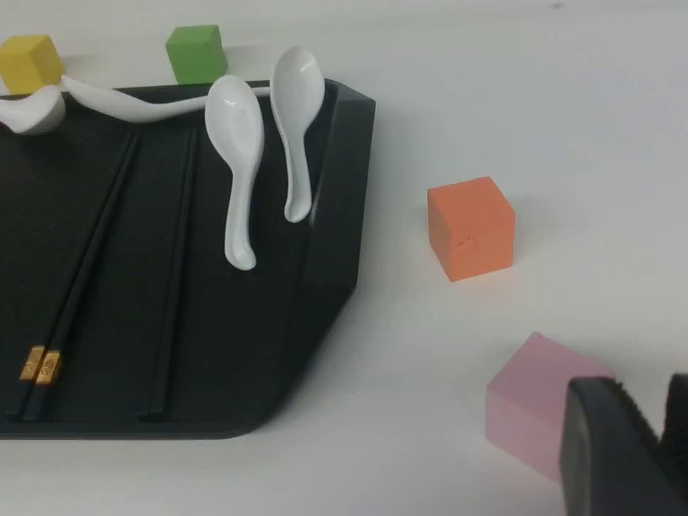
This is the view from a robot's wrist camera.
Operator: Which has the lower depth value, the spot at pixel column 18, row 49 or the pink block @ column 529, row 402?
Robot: The pink block @ column 529, row 402
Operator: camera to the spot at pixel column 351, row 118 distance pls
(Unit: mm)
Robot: About 403 mm
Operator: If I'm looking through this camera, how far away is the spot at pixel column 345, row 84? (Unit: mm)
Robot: About 479 mm
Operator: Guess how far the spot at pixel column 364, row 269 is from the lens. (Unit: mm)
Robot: About 329 mm
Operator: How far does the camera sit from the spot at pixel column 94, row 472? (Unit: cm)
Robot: About 26 cm
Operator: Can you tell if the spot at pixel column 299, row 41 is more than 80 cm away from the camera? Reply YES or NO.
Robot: NO
